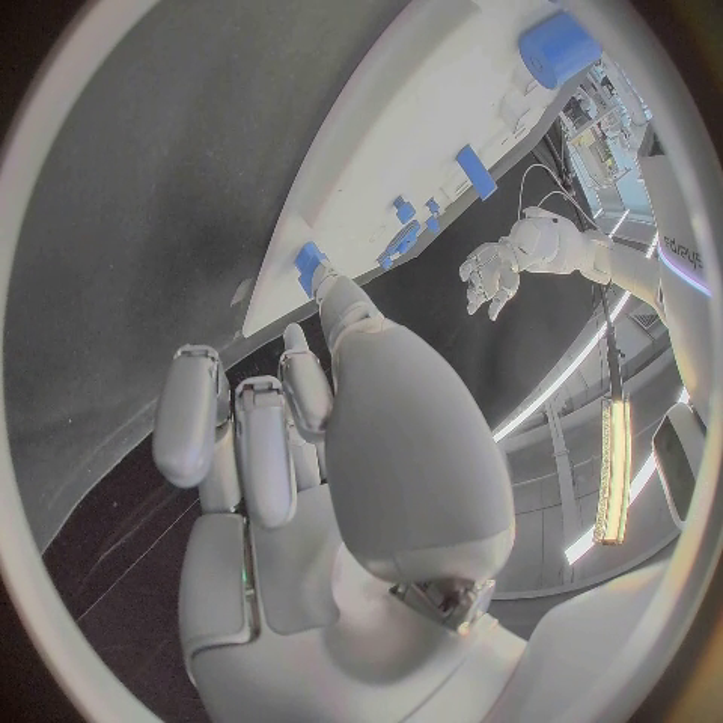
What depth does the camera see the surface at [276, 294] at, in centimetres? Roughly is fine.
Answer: 15cm, roughly.
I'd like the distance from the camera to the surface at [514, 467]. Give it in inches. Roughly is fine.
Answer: Depth: 85in.
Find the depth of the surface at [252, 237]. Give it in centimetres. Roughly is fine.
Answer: I'd estimate 9cm.
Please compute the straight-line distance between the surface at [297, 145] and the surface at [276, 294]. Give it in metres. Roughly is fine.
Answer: It's about 0.10m.
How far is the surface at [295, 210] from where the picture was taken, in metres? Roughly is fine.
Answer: Roughly 0.08m from the viewpoint.
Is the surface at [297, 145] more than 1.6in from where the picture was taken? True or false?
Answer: true
